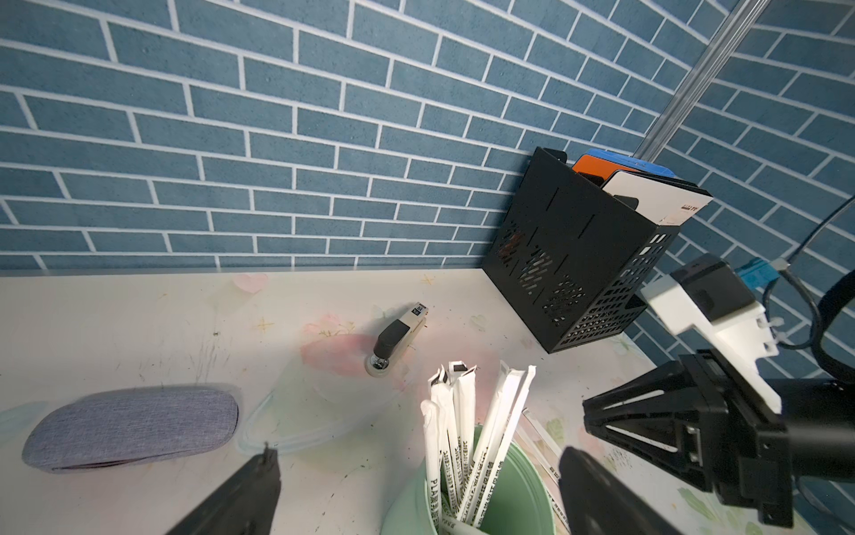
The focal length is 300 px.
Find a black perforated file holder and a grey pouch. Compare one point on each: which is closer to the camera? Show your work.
Black perforated file holder: at (574, 253), depth ≈ 50.8 cm
Grey pouch: at (138, 426), depth ≈ 29.7 cm
Compare the depths: 29.7 < 50.8
Answer: grey pouch
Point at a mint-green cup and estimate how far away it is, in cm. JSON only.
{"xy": [518, 509], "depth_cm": 24.0}
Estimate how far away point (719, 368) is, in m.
0.216
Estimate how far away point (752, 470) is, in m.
0.175
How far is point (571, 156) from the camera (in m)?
0.630
